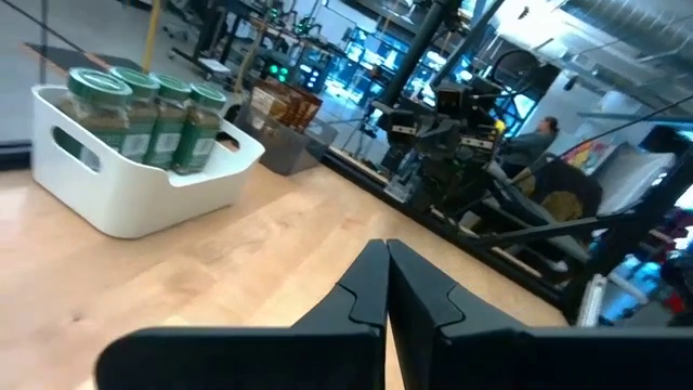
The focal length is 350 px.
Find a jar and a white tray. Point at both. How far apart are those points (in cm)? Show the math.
Jar: pixel (143, 114), depth ≈ 35.4 cm
White tray: pixel (133, 199), depth ≈ 28.5 cm
Difference across the image ≈ 9.3 cm
Depth difference = 35.4 - 28.5 = 6.9 cm
Straight-line distance = √(difference across the image² + depth difference²) = √(9.3² + 6.9²) = 11.6 cm
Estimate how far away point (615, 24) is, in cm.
330.1
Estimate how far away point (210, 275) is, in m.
0.321
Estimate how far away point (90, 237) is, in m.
0.292
